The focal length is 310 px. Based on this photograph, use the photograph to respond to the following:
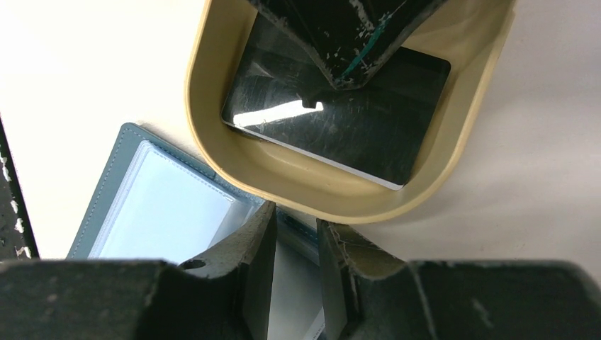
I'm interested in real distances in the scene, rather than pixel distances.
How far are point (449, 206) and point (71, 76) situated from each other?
0.702 feet

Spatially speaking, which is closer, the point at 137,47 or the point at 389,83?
the point at 389,83

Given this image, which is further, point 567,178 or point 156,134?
point 156,134

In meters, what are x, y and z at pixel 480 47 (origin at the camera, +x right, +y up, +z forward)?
(0.067, 0.046, 0.113)

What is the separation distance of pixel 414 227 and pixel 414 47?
3.24 inches

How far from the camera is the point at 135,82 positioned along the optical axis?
0.543 ft

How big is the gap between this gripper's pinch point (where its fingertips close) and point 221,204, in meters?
0.04

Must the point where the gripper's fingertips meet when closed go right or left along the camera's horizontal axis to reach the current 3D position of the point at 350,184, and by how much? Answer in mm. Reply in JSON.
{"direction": "right", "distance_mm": 25}

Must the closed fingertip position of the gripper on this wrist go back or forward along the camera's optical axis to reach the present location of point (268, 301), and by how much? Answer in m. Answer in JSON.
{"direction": "back", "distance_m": 0.042}

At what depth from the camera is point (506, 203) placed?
138mm

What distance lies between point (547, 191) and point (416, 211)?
2.21 inches

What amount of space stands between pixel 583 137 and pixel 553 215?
0.04 m

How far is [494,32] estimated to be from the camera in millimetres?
105

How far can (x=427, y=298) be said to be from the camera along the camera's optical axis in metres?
0.03

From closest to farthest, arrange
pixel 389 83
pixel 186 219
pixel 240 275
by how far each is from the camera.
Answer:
pixel 240 275
pixel 389 83
pixel 186 219

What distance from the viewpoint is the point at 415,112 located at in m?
0.13

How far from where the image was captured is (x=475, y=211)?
140 mm

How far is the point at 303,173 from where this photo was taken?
14.4cm

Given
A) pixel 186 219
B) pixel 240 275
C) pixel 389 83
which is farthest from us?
pixel 186 219

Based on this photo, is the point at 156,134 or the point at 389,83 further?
the point at 156,134

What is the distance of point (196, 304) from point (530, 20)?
0.540 ft

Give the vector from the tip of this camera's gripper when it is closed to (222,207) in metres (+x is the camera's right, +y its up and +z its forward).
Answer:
(-0.037, -0.001, 0.003)

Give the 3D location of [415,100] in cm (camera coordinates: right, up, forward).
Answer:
(4.9, 2.9, 12.7)

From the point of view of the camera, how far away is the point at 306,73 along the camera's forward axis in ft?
0.44

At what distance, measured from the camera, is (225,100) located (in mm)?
143

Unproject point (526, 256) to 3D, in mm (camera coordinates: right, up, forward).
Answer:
(104, -39, 138)
